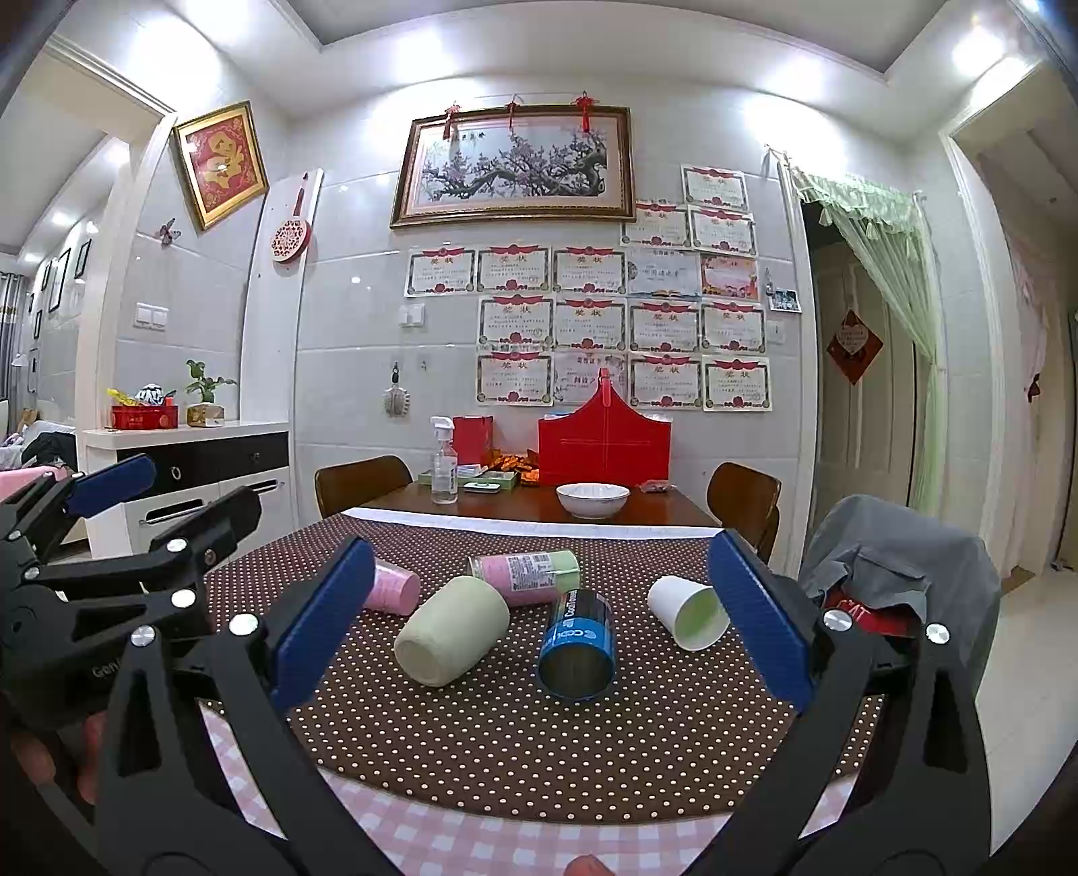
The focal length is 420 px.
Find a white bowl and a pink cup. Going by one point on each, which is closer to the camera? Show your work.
White bowl: at (585, 500), depth ~ 88.5 cm
Pink cup: at (395, 594), depth ~ 42.2 cm
Compare the depths: 42.2 < 88.5
Answer: pink cup
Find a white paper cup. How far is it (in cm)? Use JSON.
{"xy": [690, 610], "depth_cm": 38.7}
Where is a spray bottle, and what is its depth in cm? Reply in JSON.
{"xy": [443, 472], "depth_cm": 101.9}
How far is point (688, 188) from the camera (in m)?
1.428
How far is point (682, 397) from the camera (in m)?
1.451
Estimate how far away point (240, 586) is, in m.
0.422
